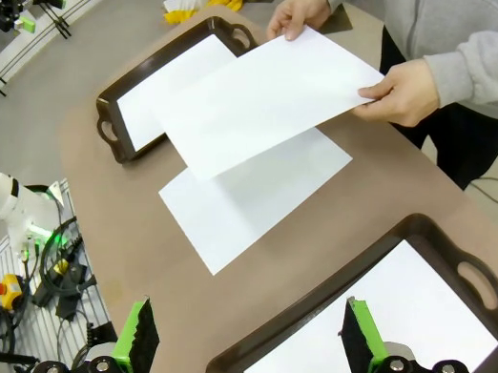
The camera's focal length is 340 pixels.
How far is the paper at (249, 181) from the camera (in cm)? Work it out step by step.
Actual span ≈ 28.8 cm
Edge pixels: (185, 234), (313, 129)
Apparent span = √((313 - 185)² + (234 - 129)²) = 166 px
Distance from the camera = focal length · actual span / apparent span = 340 · 28.8 / 166 = 59.0 cm
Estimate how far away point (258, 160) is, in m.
0.599
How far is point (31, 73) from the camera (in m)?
3.143
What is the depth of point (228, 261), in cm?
53.9
